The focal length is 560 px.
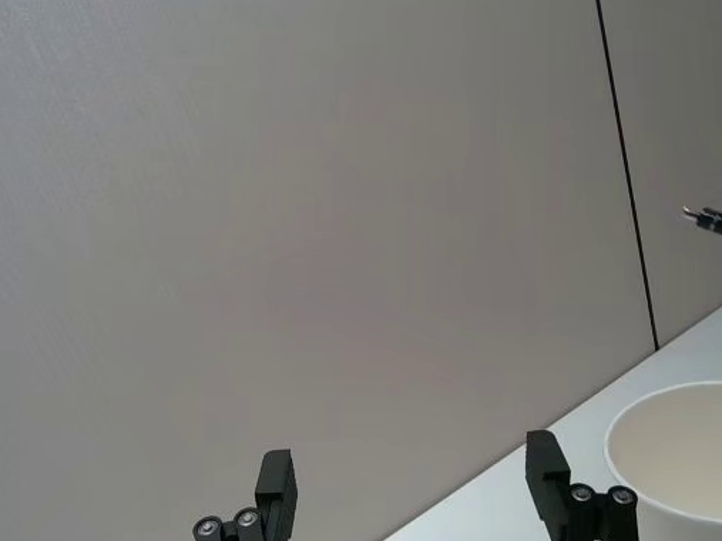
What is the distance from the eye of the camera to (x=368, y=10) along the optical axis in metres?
0.331

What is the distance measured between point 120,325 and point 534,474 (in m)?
0.220

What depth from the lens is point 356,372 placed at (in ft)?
1.186

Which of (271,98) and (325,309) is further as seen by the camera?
(325,309)

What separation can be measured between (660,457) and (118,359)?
0.272 metres

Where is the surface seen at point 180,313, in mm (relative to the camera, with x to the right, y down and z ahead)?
(-97, 23, 307)

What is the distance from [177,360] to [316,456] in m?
0.110

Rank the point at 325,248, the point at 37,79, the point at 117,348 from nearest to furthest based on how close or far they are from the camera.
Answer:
the point at 37,79 → the point at 117,348 → the point at 325,248

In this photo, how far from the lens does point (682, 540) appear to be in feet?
0.619

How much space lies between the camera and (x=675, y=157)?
47.2cm

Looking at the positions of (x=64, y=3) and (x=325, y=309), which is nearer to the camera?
(x=64, y=3)

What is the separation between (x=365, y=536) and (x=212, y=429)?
138 millimetres

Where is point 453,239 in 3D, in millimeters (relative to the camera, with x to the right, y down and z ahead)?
(63, -21, 381)

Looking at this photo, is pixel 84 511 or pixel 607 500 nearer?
pixel 607 500

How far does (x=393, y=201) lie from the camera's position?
357 millimetres

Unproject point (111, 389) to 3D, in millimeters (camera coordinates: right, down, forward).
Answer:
(-129, 62, 297)

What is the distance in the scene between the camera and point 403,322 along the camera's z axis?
14.67 inches

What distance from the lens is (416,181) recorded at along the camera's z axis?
14.27 inches

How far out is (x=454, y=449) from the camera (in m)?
0.407

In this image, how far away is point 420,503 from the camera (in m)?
0.398

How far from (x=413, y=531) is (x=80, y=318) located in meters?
0.256

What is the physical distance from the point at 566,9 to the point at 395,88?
15.6 centimetres

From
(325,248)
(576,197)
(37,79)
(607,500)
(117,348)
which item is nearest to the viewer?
(607,500)
